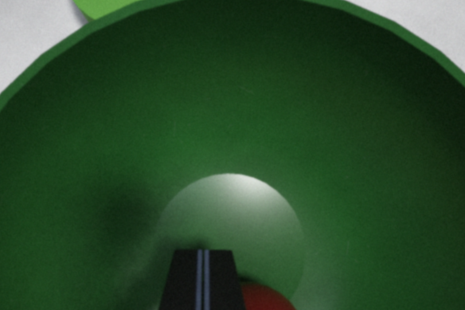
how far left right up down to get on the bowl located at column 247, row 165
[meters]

Shift 0.019 m to the right and 0.014 m up.

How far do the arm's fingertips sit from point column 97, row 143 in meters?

I'd put it at 0.059 m.

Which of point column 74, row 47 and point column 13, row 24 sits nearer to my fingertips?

That's point column 74, row 47.

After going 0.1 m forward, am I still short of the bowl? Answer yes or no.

no

